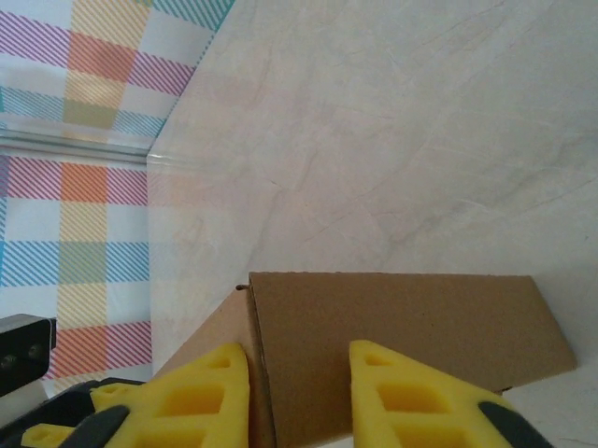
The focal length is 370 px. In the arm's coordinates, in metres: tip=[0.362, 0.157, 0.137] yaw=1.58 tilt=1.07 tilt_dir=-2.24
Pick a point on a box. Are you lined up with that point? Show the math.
Box: at (392, 327)
Spot straight below the gripper: (530, 320)
Error right in the image ≈ 0.006 m (measured in the arm's xy plane; from this camera angle, the point appears left of the landing spot)
Error up in the image ≈ 0.007 m
Image right, in the arm's axes = (cos(yaw), sin(yaw)) = (cos(1.58), sin(1.58)) = (-0.009, 1.000)
Image up, in the arm's axes = (-sin(yaw), cos(yaw)) = (-1.000, -0.009)
Move = error right × image right + error up × image up = 0.006 × (-0.009, 1.000) + 0.007 × (-1.000, -0.009) = (-0.007, 0.006) m
New position = tip + move = (0.362, 0.157) + (-0.007, 0.006) = (0.355, 0.163) m
Length of the move = √((-0.007)² + 0.006²) = 0.009 m
Lined up (within 0.02 m)? 0.009 < 0.02, so yes
